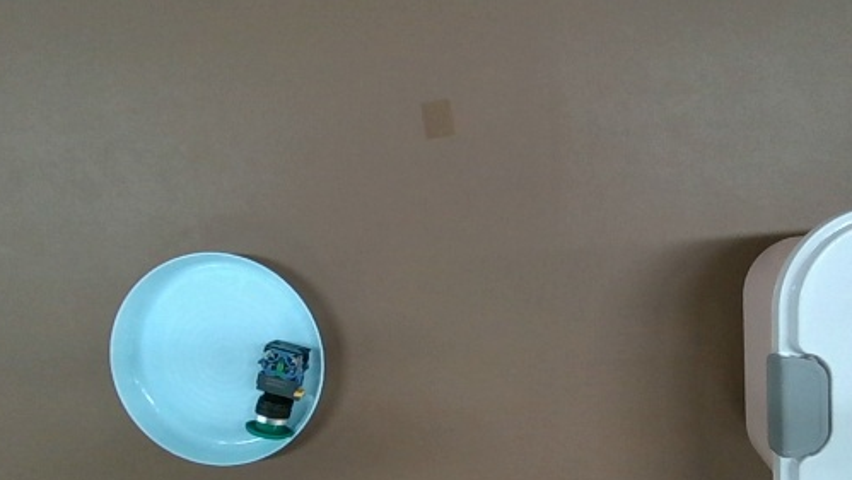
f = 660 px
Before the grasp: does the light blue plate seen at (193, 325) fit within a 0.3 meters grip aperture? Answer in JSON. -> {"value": true}
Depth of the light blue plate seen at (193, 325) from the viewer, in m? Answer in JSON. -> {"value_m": 0.573}
